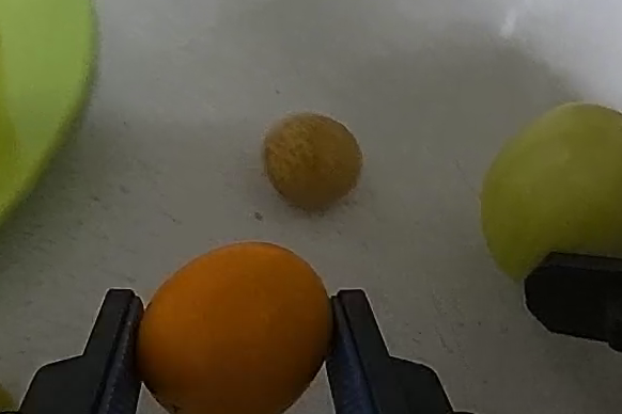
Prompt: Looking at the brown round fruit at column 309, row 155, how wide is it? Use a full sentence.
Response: In reality, the brown round fruit at column 309, row 155 is 1 inch wide.

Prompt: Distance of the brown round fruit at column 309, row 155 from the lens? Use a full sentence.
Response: Looking through the camera, the brown round fruit at column 309, row 155 is about 7 inches away.

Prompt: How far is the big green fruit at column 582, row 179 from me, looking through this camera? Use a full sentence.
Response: The depth at the big green fruit at column 582, row 179 is 5 inches.

